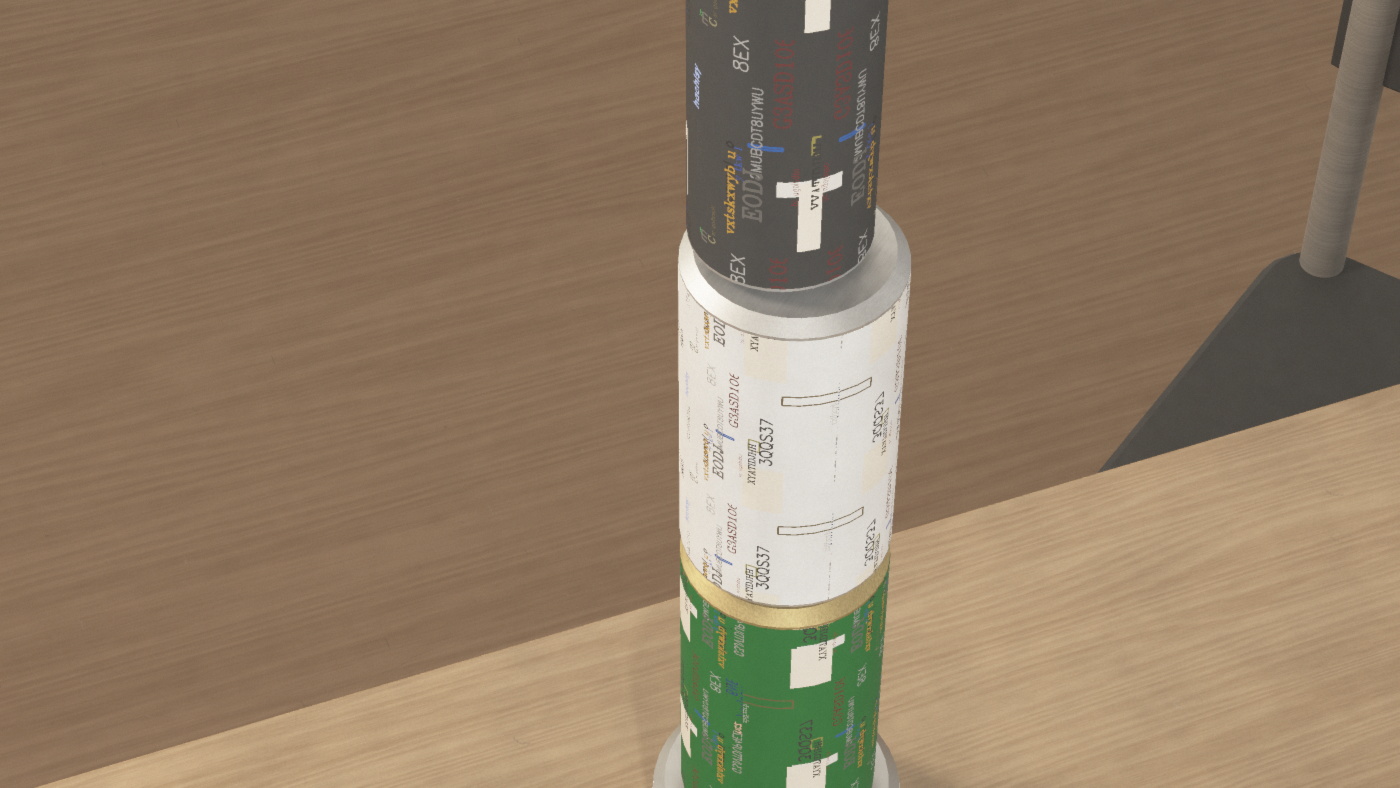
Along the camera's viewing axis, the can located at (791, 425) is 0.8 m out.
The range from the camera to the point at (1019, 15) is 2.7 m.
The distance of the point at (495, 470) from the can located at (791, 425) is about 1.5 m.
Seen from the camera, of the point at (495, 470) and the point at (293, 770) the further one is the point at (495, 470).
